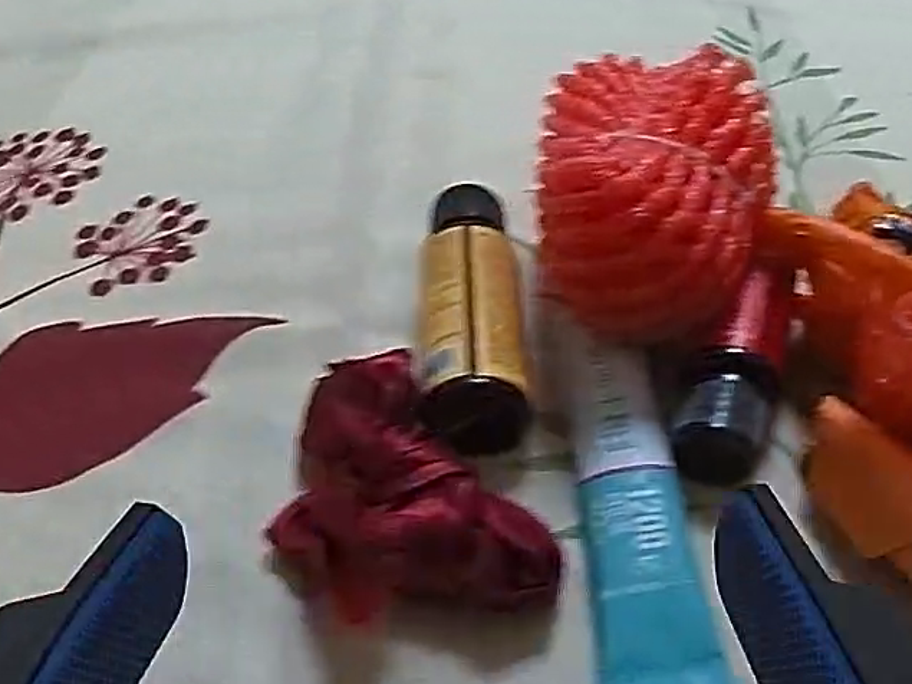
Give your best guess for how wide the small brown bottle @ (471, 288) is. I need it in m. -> 0.022 meters.
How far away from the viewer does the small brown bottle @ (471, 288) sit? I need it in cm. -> 19.1 centimeters.
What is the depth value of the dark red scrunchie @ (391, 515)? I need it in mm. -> 152 millimeters.
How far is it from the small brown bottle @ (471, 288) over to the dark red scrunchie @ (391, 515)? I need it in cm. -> 5.8 centimeters.
